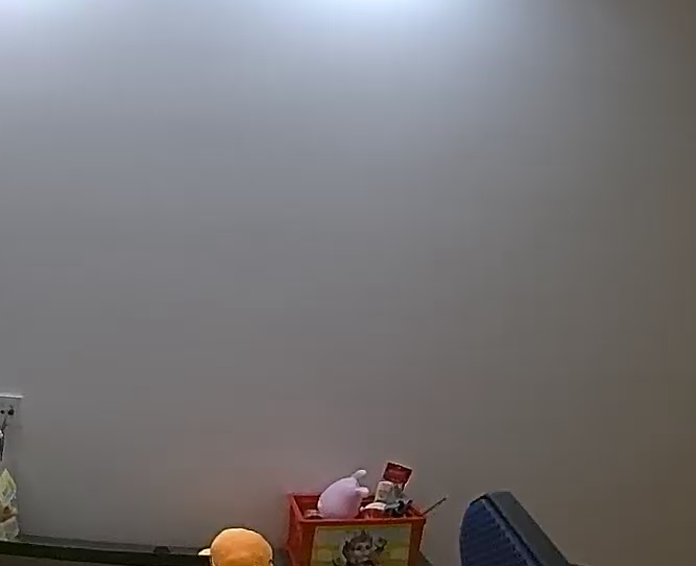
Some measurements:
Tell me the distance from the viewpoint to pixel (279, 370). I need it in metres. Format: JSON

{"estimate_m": 1.69}

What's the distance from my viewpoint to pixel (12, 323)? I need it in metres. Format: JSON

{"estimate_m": 1.52}

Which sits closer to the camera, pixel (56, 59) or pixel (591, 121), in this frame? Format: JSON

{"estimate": "pixel (56, 59)"}

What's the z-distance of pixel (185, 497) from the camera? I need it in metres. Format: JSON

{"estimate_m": 1.62}

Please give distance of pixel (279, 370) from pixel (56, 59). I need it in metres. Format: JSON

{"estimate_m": 1.06}

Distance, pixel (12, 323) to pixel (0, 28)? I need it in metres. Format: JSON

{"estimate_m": 0.86}

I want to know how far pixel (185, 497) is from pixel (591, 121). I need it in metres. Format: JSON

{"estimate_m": 1.70}

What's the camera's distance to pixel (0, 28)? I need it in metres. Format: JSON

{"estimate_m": 1.54}

